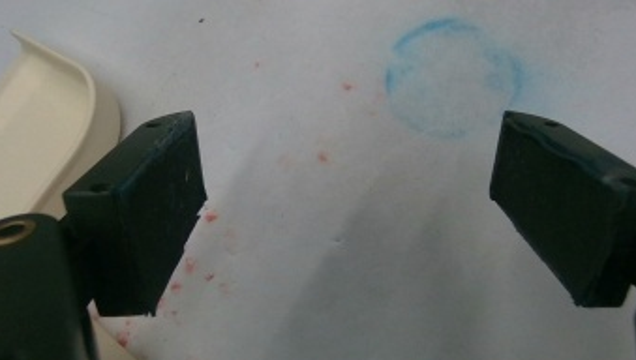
depth reading for the dustpan at pixel (14, 154) (centimeters): 19
range the dustpan at pixel (14, 154) to pixel (314, 214) (centimeters): 15
spatial distance pixel (4, 44) to pixel (201, 263) (centimeters): 19
pixel (244, 25) camera depth (centimeters): 18
farther from camera (pixel (586, 291) vs pixel (346, 171)): pixel (346, 171)
camera depth of pixel (318, 274) (centimeters): 13
